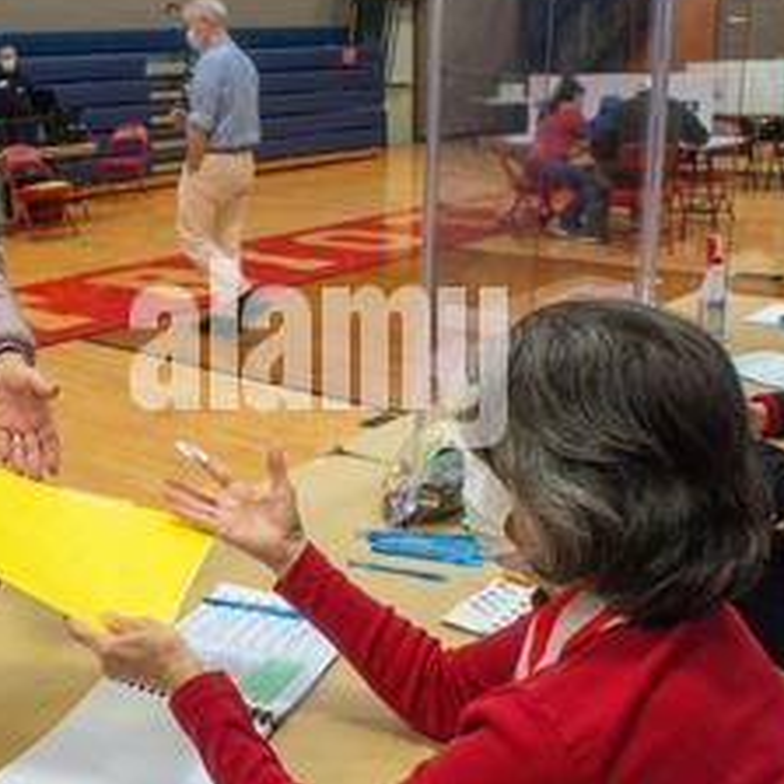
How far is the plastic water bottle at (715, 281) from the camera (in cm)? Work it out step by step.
Edges: (715, 234), (711, 333)
True size across the view ≈ 25.0 cm
Size in pixels = √((715 - 711)² + (333 - 234)²) = 99 px
Focal length ≈ 1170 px
Depth = focal length · true size / size in pixels = 1170 · 25.0 / 99 = 295.5 cm
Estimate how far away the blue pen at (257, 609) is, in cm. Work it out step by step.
Edges: (204, 599), (299, 615)
True size across the view ≈ 13.1 cm
Size in pixels = √((299 - 204)² + (615 - 599)²) = 96 px
Depth = focal length · true size / size in pixels = 1170 · 13.1 / 96 = 159.7 cm
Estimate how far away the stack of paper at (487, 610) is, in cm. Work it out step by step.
Edges: (453, 630), (528, 586)
True size across the view ≈ 11.5 cm
Size in pixels = √((528 - 453)² + (630 - 586)²) = 87 px
Depth = focal length · true size / size in pixels = 1170 · 11.5 / 87 = 154.7 cm
